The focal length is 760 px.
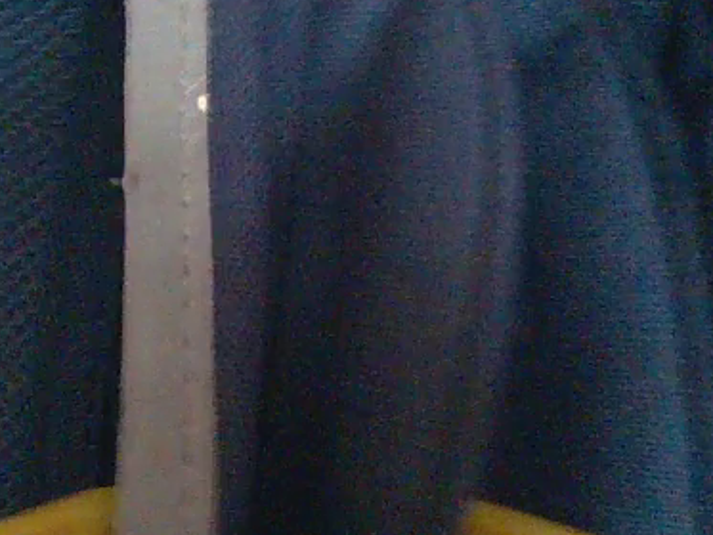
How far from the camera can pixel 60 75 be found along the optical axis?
88 mm

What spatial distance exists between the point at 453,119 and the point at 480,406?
31 millimetres

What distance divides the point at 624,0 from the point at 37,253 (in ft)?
0.293

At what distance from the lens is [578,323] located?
10.6 centimetres

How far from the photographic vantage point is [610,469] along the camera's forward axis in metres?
0.101

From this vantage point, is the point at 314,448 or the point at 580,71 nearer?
the point at 314,448

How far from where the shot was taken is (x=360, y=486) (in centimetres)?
7.8

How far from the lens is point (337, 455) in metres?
0.080

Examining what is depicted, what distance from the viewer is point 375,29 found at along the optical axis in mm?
87

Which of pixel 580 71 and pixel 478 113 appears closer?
pixel 478 113

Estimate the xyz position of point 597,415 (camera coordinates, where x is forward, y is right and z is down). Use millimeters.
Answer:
(102, 31, 19)

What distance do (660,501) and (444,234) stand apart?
47 mm

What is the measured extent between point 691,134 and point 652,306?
0.030m

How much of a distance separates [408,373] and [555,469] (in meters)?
0.037

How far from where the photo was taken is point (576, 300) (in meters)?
0.106

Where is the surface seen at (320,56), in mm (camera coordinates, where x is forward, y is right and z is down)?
(87, -4, -24)

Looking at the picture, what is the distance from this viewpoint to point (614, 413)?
3.99 inches

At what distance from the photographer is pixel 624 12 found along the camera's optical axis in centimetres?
11.4

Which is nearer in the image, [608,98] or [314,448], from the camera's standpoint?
[314,448]

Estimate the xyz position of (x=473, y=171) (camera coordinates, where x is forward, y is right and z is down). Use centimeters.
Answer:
(8.2, 1.2, -1.0)
